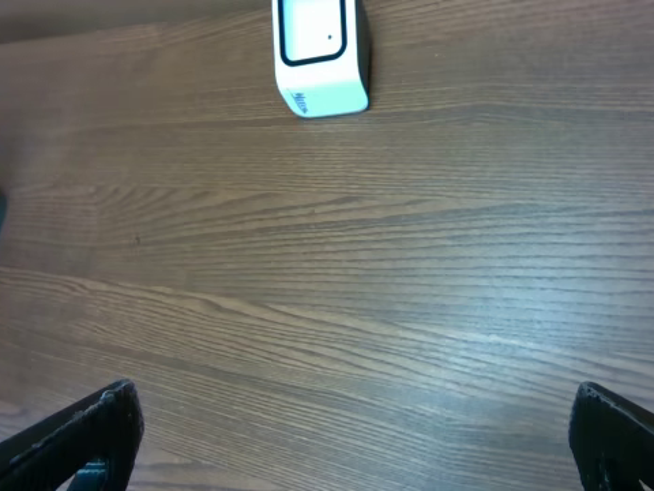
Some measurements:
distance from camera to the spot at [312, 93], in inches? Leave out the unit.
17.9
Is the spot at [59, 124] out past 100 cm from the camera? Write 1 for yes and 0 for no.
0
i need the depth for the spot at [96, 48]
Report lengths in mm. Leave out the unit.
688
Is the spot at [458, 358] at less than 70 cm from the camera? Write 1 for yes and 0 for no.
1
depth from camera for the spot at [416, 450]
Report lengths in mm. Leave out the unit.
370
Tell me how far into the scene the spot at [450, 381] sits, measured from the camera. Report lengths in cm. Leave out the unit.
37.3
